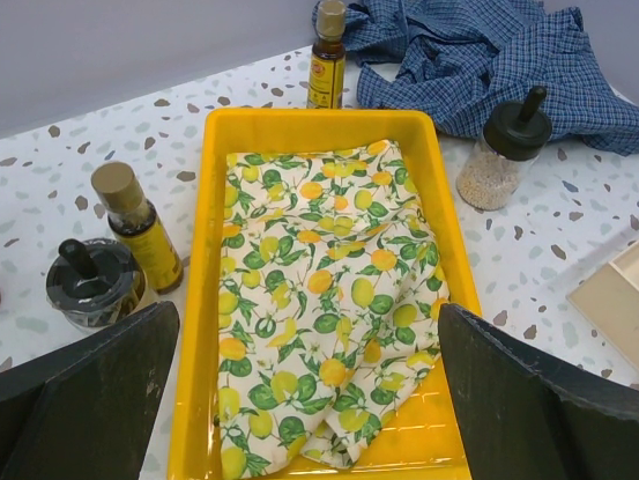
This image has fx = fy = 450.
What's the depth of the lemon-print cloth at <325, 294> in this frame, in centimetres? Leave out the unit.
38.5
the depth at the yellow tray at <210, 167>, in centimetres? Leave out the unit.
44.3
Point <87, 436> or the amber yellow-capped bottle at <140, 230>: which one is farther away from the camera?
amber yellow-capped bottle at <140, 230>
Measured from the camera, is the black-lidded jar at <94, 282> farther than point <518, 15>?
no
